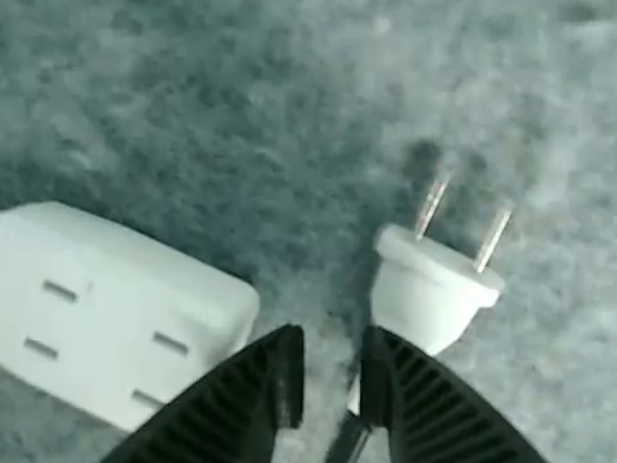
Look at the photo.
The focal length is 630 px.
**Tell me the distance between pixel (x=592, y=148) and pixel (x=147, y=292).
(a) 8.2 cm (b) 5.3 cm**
a

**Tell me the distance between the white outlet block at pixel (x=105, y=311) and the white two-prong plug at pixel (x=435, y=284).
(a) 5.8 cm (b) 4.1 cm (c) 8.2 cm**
a

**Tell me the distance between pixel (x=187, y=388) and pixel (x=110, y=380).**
1.9 cm

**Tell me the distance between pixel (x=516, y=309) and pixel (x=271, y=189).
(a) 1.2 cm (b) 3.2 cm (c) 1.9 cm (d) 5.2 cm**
d

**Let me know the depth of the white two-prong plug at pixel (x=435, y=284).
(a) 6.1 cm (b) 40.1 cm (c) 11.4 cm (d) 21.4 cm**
c

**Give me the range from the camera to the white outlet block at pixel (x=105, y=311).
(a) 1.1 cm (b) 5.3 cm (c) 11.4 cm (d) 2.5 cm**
c

